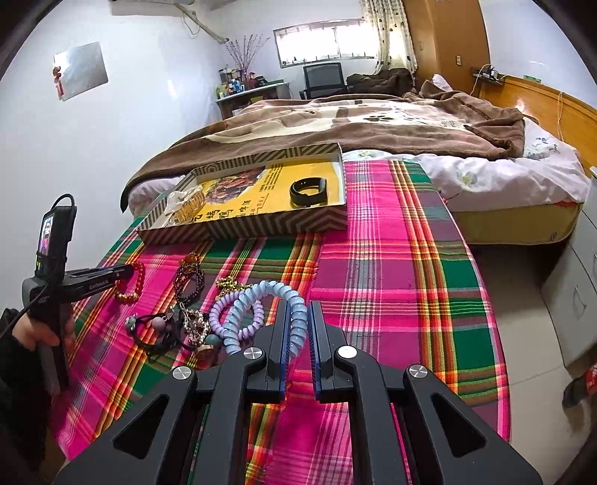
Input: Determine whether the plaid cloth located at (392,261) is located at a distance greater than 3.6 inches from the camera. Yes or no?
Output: Yes.
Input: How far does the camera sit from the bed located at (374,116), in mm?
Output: 910 millimetres.
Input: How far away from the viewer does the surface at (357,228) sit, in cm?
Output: 26.3 centimetres.
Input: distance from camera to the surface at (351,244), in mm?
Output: 245 millimetres.
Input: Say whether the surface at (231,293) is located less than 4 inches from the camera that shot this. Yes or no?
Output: No.
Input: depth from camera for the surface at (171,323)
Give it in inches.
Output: 8.0 inches.
